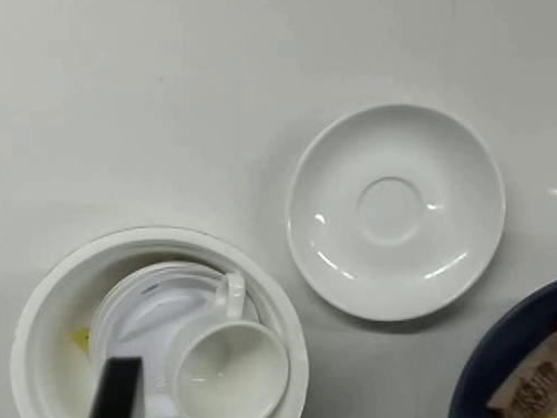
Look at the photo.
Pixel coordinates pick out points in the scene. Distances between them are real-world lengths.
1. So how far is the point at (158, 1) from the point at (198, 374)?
Close to 20.2 cm.
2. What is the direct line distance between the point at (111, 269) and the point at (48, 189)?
Straight line: 6.5 cm.
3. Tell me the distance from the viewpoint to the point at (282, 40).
It's 45.8 cm away.
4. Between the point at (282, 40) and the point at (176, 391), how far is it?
Close to 20.0 cm.
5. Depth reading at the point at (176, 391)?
It's about 40.3 cm away.
